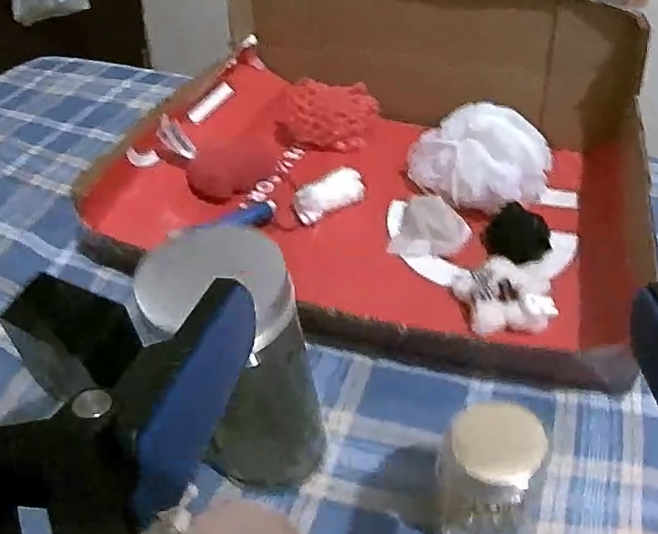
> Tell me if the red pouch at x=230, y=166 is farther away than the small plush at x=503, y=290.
Yes
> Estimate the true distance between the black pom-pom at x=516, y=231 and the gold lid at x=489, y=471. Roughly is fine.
8 in
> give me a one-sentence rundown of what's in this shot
An open cardboard box with a red lining holds soft red, white and black items on a blue checked tablecloth, with two lidded jars in front of it and parts of a gripper at the edges.
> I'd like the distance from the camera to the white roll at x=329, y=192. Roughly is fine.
16 in
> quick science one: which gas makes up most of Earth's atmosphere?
Nitrogen makes up most of Earth's atmosphere.
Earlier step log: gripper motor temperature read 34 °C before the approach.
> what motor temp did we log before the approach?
The gripper motor temperature was logged at 34 °C.
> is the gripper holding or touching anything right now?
It doesn't appear to be holding anything, though one jaw overlaps the tall grey-lidded jar in the view.
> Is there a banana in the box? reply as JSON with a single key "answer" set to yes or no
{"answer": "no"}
